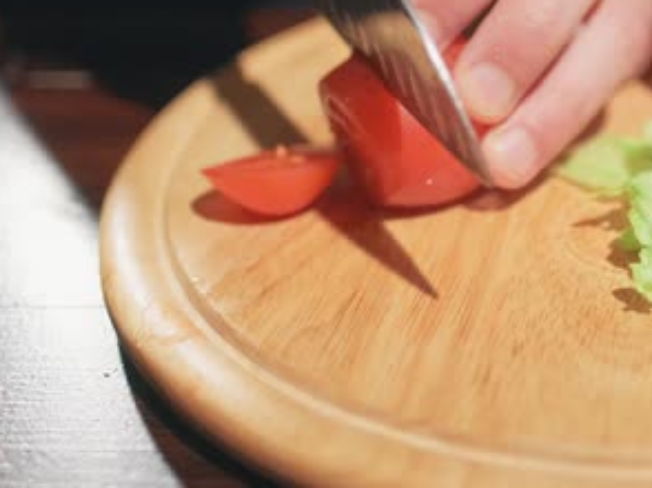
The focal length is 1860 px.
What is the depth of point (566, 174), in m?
0.609
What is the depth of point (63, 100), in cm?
70.2
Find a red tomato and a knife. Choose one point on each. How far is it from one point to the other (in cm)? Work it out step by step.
Red tomato: pixel (389, 140), depth ≈ 57.7 cm
Knife: pixel (362, 1), depth ≈ 55.1 cm
Gap in the image plane ≈ 4.2 cm
Depth gap = 57.7 - 55.1 = 2.6 cm
Total distance = √(gap in the image plane² + depth gap²) = √(4.2² + 2.6²) = 4.9 cm
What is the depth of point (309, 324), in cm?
53.5
